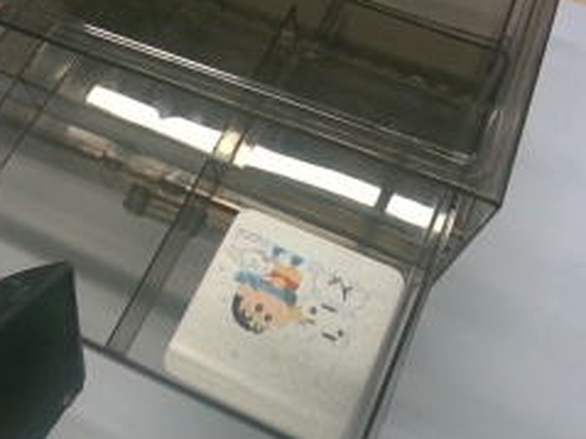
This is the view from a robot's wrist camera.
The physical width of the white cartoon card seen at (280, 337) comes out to 5.7 cm.
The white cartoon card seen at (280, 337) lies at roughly 15.5 cm from the camera.
